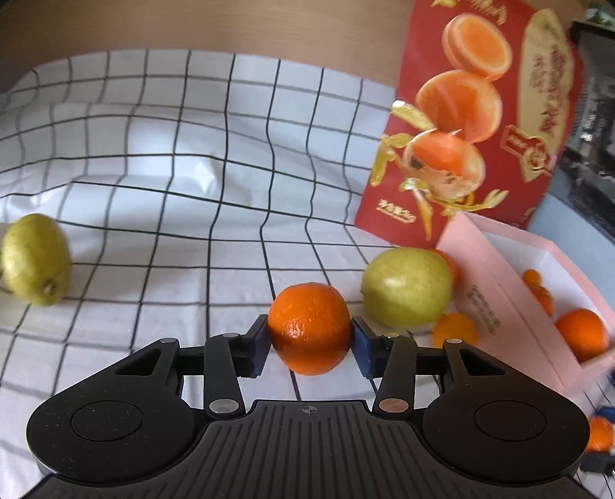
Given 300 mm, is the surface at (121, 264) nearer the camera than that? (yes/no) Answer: yes
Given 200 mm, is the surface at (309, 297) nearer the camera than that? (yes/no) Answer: yes
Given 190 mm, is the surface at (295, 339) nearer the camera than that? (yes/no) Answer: yes
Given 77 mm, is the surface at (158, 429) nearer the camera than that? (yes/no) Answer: yes
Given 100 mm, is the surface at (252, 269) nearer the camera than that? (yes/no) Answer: no
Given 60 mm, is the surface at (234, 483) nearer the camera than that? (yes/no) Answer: yes
